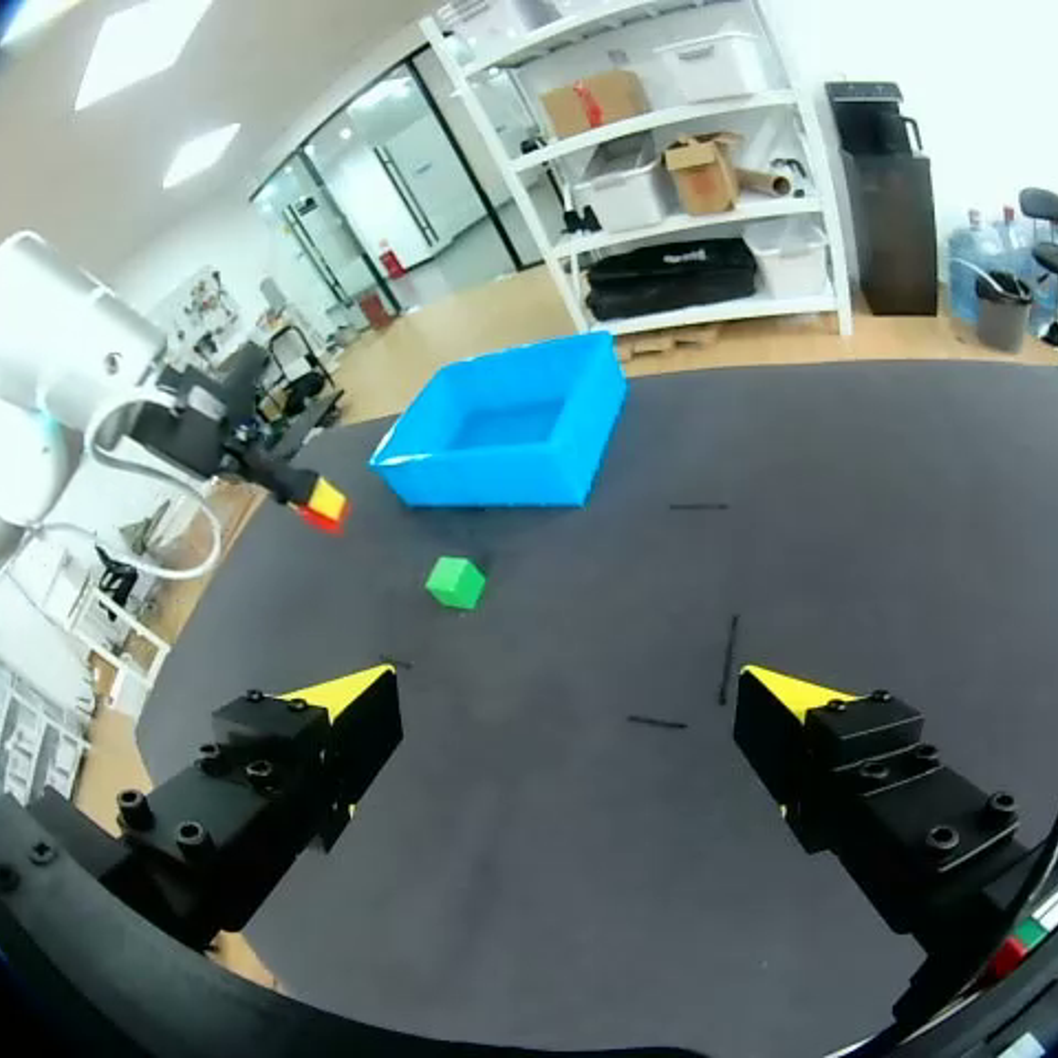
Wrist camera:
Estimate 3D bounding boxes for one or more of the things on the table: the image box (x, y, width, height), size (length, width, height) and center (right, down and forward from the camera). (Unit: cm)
1. green cube: [425, 558, 60, 53], [3.7, 3.5, 2.9], [-5.5, 4.7, 37.5] cm

